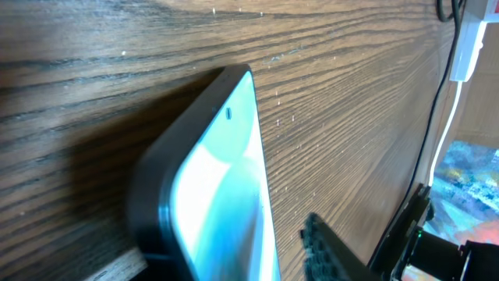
to reach the phone at pixel (199,215) do the jaws go right? Answer yes or no.
no
What is the depth value of the phone at pixel (199,215)? Roughly is fine. Tell me briefly.
6 cm.
